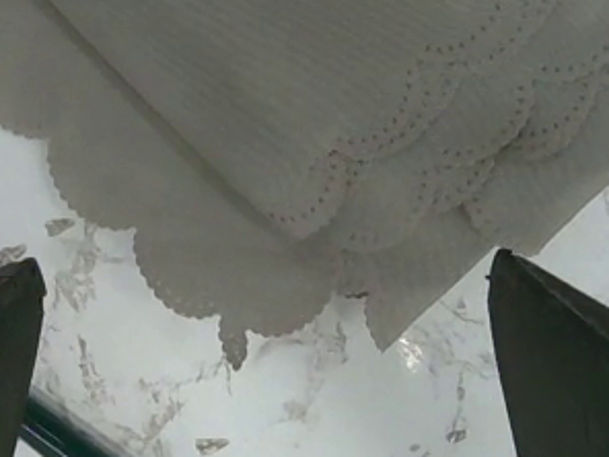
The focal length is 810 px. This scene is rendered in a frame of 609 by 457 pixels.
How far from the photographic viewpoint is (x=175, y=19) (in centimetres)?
22.2

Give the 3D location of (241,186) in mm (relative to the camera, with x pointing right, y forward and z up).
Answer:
(-18, 234, 13)

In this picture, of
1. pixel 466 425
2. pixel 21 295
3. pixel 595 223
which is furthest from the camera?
pixel 466 425

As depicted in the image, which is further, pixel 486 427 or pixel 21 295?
pixel 486 427

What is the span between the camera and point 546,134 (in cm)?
23.5

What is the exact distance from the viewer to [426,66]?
0.230 m

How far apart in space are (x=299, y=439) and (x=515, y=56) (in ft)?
0.467

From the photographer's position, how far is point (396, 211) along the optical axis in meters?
0.239

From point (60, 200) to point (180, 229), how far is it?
39 millimetres

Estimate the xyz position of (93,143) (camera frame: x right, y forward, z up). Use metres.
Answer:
(-0.062, 0.233, 0.025)

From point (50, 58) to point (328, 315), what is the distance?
0.117 metres

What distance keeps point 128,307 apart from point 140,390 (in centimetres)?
3.0

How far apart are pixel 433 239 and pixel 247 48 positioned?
0.078 m

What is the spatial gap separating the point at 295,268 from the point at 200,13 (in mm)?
78

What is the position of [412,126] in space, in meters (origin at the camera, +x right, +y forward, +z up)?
(0.031, 0.234, 0.030)

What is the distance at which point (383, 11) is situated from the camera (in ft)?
0.737

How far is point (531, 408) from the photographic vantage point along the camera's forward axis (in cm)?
12.8

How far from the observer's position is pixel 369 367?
0.268 metres

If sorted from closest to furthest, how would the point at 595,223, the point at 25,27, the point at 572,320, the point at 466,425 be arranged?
the point at 572,320
the point at 25,27
the point at 595,223
the point at 466,425

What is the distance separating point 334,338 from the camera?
0.869 feet

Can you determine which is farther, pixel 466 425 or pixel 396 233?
pixel 466 425

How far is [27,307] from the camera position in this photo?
0.142 m

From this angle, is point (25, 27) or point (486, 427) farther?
point (486, 427)
